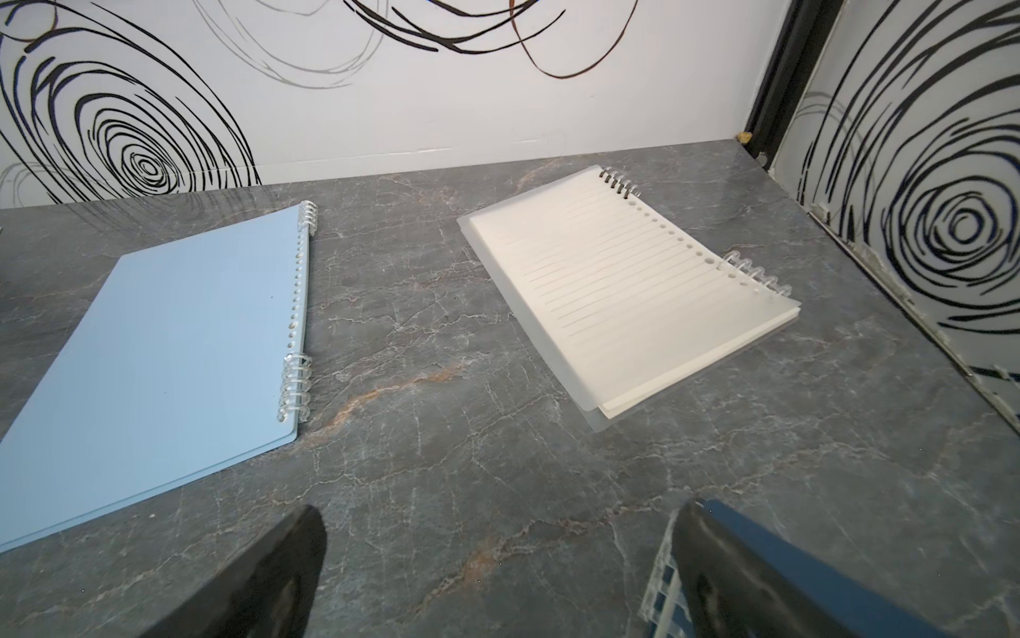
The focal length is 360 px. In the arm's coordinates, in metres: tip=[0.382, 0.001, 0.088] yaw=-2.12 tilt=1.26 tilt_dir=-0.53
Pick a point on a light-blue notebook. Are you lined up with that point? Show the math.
Light-blue notebook: pixel (171, 391)
Spot straight below the gripper: (513, 589)
Error right in the picture ≈ -0.228 m
Error up in the picture ≈ 0.106 m
Picture right, in the arm's axes = (cos(yaw), sin(yaw)) = (cos(-2.12), sin(-2.12)) = (-0.522, -0.853)
Picture up, in the arm's axes = (-sin(yaw), cos(yaw)) = (0.853, -0.522)
Move = error right * picture right + error up * picture up = -0.228 * (-0.522, -0.853) + 0.106 * (0.853, -0.522) = (0.209, 0.139) m
Goal = tip + move = (0.382, 0.001) + (0.209, 0.139) = (0.591, 0.140) m
Length of the move = sqrt(0.209^2 + 0.139^2) = 0.251 m
Lined up (within 0.02 m)? 0.251 >= 0.02, so no
